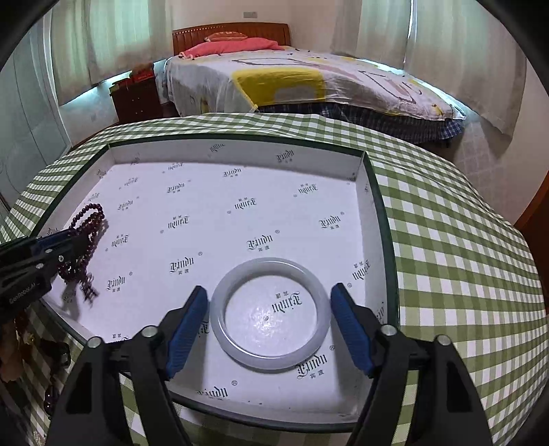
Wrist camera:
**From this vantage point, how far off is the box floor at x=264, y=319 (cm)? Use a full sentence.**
From the viewpoint of this photo, the box floor at x=264, y=319 is 11.8 cm away.

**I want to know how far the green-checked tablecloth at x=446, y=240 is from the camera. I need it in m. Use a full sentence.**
Relative to the camera, the green-checked tablecloth at x=446, y=240 sits at a depth of 0.155 m.

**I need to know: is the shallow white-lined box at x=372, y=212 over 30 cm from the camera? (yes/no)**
no

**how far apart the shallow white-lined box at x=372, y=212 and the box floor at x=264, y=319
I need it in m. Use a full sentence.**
Taking depth into account, the shallow white-lined box at x=372, y=212 and the box floor at x=264, y=319 are 0.107 m apart.

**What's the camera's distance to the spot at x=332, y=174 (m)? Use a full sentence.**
From the viewpoint of this photo, the spot at x=332, y=174 is 0.196 m away.

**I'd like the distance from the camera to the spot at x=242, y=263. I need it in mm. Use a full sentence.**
The distance from the camera to the spot at x=242, y=263 is 135 mm.

